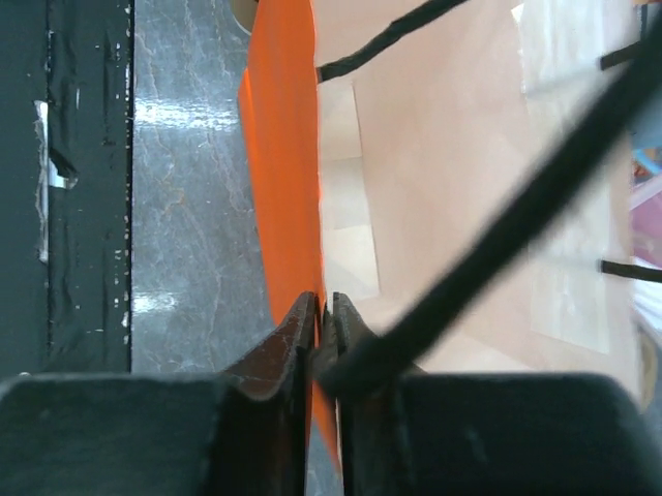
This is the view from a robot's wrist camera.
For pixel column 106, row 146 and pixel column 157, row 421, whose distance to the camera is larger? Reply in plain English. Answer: Of pixel column 106, row 146 and pixel column 157, row 421, the one sitting further away is pixel column 106, row 146.
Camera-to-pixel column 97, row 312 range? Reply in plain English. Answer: From the lens, pixel column 97, row 312 is about 341 mm away.
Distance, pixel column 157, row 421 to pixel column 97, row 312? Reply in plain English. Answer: The vector from pixel column 157, row 421 to pixel column 97, row 312 has a length of 362 mm.
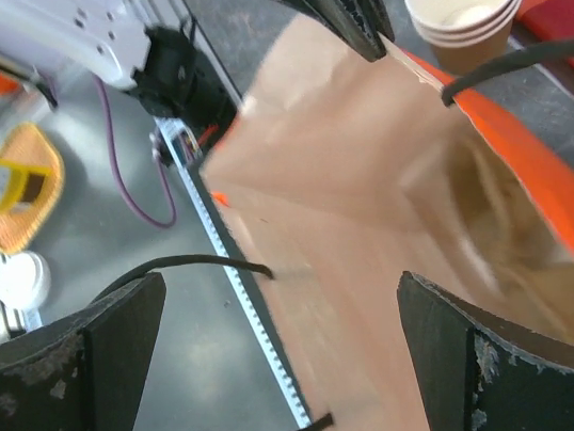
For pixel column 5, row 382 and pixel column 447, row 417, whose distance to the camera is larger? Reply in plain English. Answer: Of pixel column 5, row 382 and pixel column 447, row 417, the one sitting further away is pixel column 447, row 417.
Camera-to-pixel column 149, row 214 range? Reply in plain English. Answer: From the lens, pixel column 149, row 214 is about 596 mm away.
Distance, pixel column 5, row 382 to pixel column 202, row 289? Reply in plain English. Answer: The vector from pixel column 5, row 382 to pixel column 202, row 289 has a length of 474 mm.
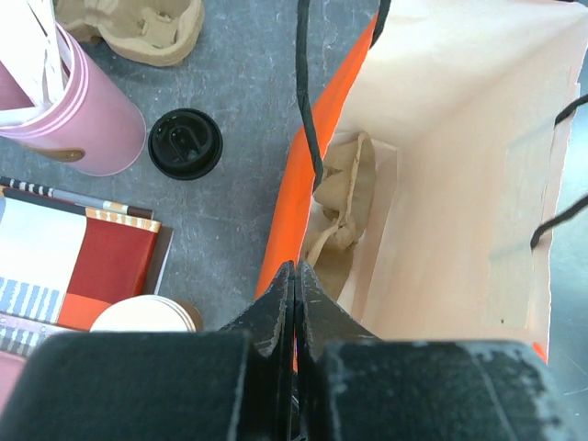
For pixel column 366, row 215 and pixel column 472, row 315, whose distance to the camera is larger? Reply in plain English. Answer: Of pixel column 366, row 215 and pixel column 472, row 315, the one sitting further away is pixel column 366, row 215.
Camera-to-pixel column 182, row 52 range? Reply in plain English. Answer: From the lens, pixel column 182, row 52 is about 405 mm away.
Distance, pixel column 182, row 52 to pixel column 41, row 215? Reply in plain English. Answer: The vector from pixel column 182, row 52 to pixel column 41, row 215 has a length of 251 mm.
